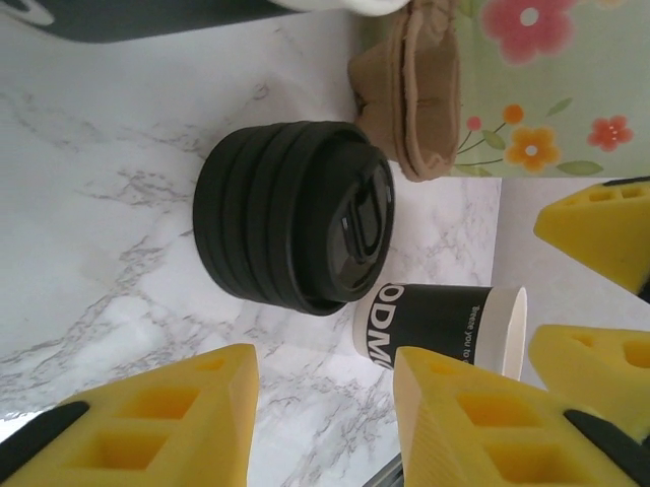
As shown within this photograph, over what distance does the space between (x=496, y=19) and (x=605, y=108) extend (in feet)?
0.346

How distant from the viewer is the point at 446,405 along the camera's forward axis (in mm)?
64

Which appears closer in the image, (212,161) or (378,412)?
(212,161)

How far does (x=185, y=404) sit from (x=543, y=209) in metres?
0.187

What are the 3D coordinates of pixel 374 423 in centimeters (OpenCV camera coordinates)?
(4.5, 16.2, 35.2)

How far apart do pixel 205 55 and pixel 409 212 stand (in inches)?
9.91

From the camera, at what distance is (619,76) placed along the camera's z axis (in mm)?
278

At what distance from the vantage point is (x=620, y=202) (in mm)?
178

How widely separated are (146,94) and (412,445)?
0.148m

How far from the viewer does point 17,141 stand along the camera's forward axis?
118 mm

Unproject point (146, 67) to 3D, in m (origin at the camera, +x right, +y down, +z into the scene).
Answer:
(-0.067, -0.066, 0.150)

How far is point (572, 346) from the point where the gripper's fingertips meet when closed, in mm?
76

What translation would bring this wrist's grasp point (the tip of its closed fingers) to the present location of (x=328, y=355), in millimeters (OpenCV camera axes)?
(2, 50, 182)

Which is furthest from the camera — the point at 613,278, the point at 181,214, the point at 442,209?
the point at 442,209

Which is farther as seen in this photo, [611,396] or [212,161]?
[212,161]

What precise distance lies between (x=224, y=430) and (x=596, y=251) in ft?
0.650

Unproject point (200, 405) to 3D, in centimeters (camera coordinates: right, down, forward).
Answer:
(-2.0, 2.6, 6.4)

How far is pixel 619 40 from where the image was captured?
0.267 meters

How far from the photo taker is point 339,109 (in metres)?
0.262

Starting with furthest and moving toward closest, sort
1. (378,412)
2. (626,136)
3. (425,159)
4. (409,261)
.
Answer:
(409,261)
(378,412)
(626,136)
(425,159)

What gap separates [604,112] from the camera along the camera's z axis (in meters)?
0.294

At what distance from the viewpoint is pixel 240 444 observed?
78 mm

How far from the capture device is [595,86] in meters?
0.289

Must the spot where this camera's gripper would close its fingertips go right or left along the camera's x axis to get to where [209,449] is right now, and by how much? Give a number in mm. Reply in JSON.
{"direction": "left", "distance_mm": 18}

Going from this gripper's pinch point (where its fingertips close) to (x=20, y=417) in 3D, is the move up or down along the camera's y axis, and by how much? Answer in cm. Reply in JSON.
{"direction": "down", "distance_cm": 2.6}

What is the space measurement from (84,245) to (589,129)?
0.346 m

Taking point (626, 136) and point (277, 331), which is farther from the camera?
point (626, 136)
